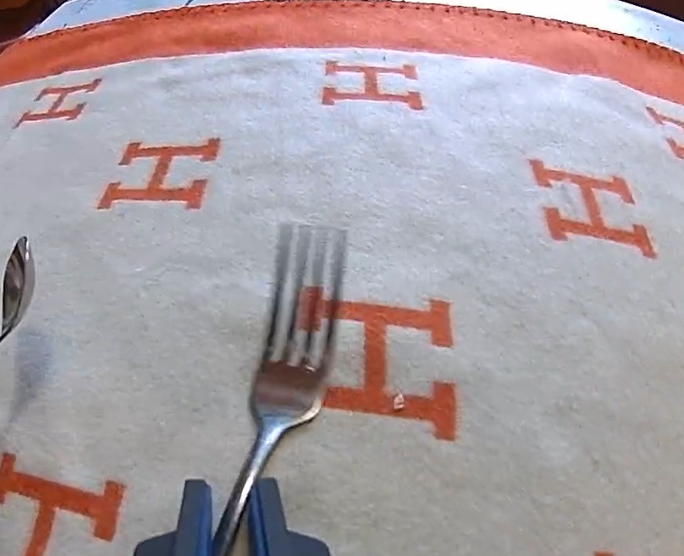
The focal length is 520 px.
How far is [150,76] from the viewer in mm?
260

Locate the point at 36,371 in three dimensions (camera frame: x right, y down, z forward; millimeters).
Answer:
(-98, 28, 145)

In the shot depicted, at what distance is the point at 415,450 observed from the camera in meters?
0.13

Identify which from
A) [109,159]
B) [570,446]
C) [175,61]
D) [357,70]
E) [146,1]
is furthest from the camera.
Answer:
[146,1]

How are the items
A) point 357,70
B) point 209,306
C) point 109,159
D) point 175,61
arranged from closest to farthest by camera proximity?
point 209,306, point 109,159, point 357,70, point 175,61

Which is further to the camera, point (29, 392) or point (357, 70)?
point (357, 70)

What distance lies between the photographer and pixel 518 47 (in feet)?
0.89

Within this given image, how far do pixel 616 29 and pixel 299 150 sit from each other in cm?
28.4

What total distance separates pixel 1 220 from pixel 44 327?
7.6 cm

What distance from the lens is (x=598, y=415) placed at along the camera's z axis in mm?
135

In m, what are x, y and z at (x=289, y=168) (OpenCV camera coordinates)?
(-0.019, -0.043, 0.200)

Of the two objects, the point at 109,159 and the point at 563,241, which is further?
the point at 109,159

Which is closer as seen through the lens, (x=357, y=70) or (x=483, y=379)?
(x=483, y=379)

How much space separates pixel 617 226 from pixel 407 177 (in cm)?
8.5

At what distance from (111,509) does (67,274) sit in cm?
9.2

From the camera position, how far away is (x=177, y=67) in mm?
263

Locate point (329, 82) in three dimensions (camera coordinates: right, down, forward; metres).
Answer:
(-0.002, -0.095, 0.241)

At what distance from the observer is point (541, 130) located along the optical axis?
21.7cm

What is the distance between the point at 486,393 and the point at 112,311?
12.0 cm

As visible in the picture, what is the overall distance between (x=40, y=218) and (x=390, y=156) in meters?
0.15

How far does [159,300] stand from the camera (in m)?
0.16

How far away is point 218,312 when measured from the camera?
158 millimetres

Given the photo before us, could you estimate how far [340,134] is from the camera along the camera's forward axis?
21.3cm
